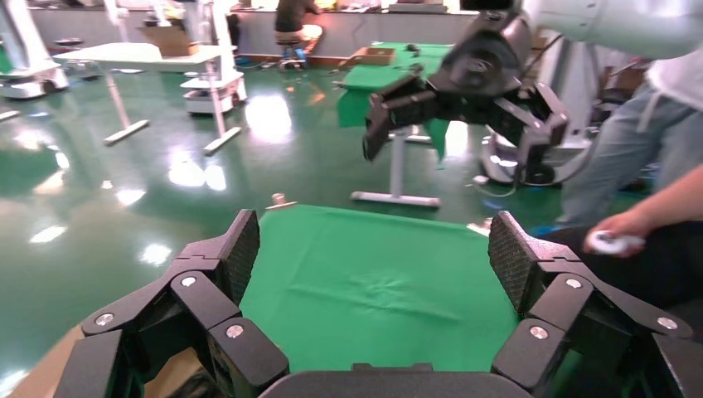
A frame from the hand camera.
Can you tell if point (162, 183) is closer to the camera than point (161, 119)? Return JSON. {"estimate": true}
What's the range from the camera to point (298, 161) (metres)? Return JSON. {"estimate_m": 2.75}
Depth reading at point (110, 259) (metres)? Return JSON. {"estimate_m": 1.88}
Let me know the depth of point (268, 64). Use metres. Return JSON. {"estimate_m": 4.91}
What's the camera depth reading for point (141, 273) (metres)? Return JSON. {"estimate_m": 1.81}
